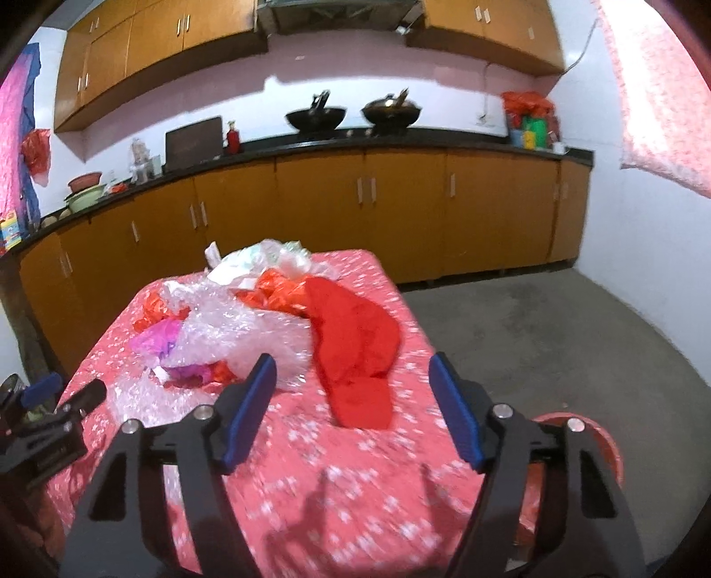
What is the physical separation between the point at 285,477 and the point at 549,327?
1.276 metres

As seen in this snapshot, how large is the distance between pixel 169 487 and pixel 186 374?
15.5cm

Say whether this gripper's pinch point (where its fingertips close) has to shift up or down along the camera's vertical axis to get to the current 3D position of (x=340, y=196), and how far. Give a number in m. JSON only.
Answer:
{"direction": "up", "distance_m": 0.436}

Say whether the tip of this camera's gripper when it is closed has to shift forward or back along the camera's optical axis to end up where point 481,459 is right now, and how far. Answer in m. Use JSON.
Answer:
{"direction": "back", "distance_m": 0.071}

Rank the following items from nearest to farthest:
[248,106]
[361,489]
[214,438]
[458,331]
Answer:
[214,438] → [361,489] → [458,331] → [248,106]

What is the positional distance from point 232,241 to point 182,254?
11.07 inches

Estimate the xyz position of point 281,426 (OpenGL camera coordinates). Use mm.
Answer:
(-66, -124, -220)

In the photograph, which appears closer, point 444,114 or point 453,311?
point 453,311

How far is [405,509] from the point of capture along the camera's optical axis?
0.480 ft

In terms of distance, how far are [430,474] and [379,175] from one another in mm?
1126

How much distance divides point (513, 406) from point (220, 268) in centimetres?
89.4

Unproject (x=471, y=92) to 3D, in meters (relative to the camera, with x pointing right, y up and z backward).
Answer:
(0.813, 1.369, -1.393)

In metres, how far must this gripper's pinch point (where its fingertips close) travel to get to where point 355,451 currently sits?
0.117

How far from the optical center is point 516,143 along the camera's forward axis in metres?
1.414

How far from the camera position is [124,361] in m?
0.287

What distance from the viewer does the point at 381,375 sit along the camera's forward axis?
0.266 meters

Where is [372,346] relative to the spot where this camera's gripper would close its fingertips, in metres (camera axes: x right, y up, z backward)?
(0.018, -0.024, -0.158)

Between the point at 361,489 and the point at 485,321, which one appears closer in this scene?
the point at 361,489

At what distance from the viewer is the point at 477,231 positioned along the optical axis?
127.6 cm

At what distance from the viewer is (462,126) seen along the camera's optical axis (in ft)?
4.946

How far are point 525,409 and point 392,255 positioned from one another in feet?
2.907

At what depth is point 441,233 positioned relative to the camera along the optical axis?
125.9 centimetres

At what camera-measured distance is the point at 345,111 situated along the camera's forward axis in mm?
1139

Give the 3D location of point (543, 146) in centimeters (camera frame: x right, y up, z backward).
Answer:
(130.4, 98.7, -134.7)

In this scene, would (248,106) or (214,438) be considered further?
(248,106)

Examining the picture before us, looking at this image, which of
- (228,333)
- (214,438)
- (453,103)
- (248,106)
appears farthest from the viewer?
(453,103)

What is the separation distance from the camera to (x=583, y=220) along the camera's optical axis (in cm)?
131.0
